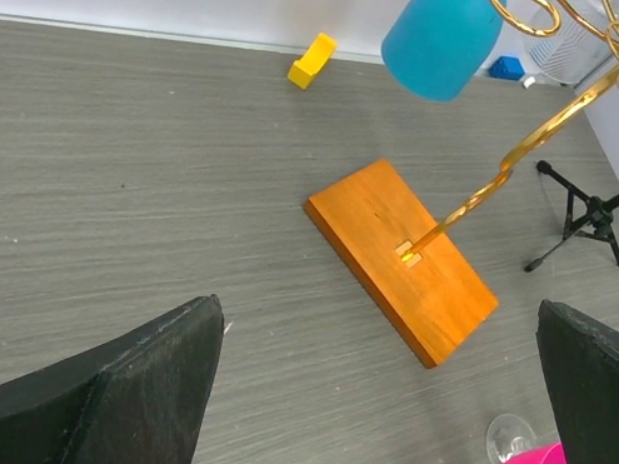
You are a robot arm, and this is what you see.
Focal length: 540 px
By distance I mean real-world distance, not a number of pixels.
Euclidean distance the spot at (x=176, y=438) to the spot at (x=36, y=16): 57.7 centimetres
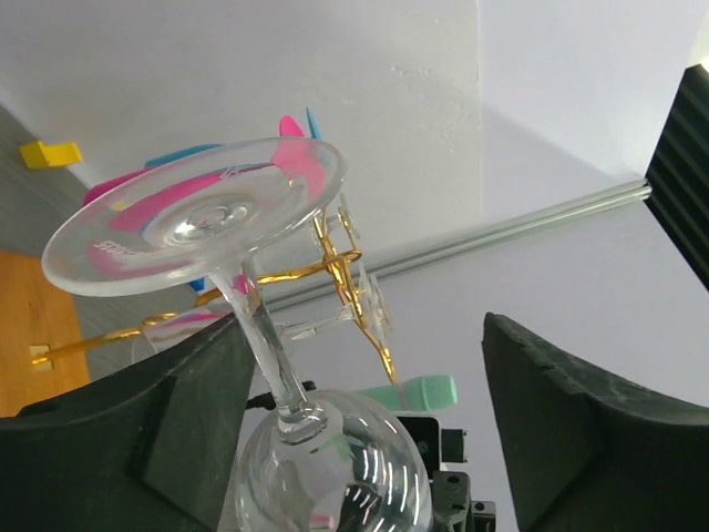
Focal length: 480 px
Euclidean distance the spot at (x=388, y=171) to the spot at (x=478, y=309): 34.3 centimetres
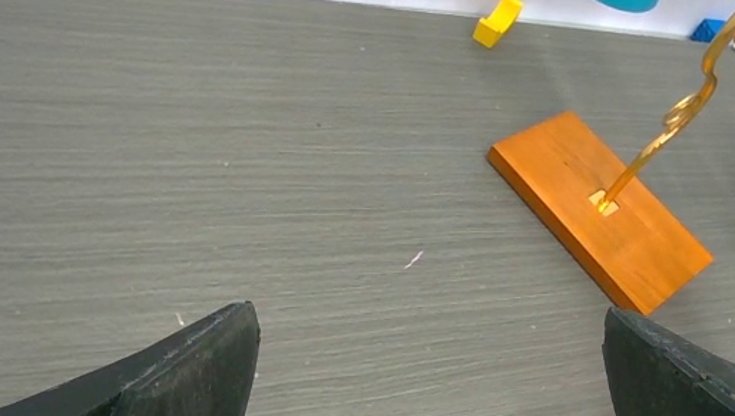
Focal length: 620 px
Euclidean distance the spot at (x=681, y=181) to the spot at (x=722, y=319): 16.9 centimetres
